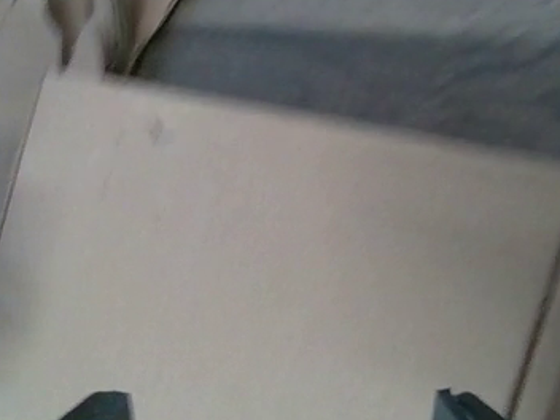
- how far away is the box at [276, 285] from the camera in this shot
- 16.9cm
